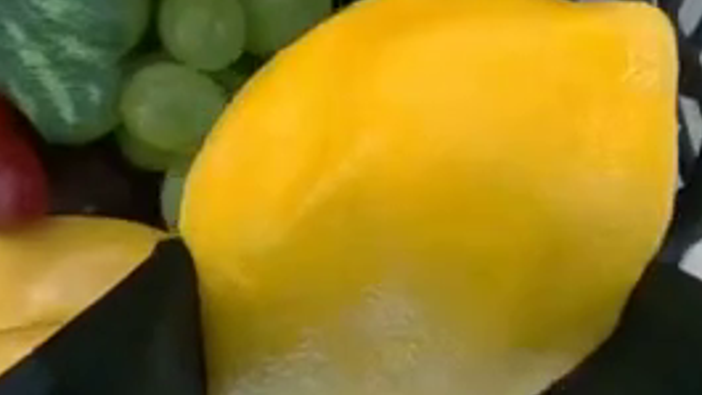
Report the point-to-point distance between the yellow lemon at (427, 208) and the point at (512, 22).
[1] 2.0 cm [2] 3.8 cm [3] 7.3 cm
1
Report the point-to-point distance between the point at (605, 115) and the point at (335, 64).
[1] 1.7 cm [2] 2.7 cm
2
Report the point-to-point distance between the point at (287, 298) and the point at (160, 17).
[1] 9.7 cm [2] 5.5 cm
1
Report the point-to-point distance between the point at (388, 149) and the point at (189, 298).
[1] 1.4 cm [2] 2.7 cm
2
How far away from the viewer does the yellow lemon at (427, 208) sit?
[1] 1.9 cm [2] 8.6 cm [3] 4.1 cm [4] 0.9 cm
2
